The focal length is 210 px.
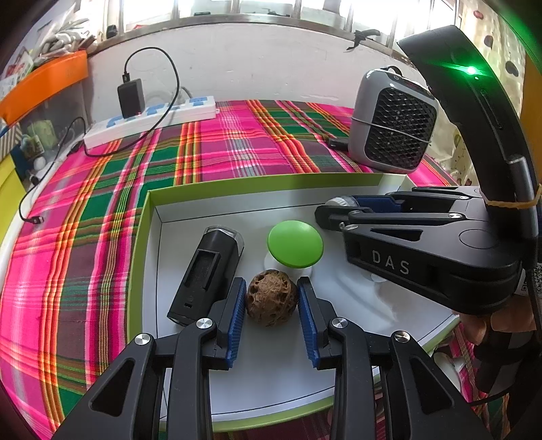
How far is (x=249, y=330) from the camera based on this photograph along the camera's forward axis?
112 millimetres

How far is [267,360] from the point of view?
0.10m

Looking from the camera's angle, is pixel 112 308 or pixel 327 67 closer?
pixel 112 308

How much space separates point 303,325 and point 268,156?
0.19 m

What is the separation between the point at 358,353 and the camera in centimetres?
5.9

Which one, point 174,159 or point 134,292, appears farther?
point 174,159

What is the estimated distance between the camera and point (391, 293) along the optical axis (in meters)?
0.13

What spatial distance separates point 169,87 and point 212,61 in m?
0.12

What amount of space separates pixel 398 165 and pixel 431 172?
5.56 inches

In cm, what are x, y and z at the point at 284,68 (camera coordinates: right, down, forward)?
(3.1, -38.0, 38.1)

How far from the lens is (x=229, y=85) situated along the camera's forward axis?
0.39 m

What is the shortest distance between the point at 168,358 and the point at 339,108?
1.802ft

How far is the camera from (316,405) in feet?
0.21

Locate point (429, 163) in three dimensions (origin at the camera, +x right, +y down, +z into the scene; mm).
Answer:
(317, -134, 313)

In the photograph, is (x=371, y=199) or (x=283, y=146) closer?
(x=371, y=199)

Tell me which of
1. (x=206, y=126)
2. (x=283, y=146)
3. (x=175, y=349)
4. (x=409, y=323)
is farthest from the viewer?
(x=206, y=126)

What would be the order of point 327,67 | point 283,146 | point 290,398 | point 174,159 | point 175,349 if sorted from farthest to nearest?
point 327,67 > point 283,146 > point 174,159 > point 290,398 > point 175,349

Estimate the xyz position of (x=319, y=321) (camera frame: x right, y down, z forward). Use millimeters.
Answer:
(20, 38, 79)

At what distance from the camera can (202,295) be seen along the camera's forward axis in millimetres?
101

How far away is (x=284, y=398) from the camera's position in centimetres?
8.7

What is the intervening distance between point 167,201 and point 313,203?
0.12 meters

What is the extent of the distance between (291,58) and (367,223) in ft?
1.56

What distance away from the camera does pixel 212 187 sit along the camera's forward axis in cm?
14.3
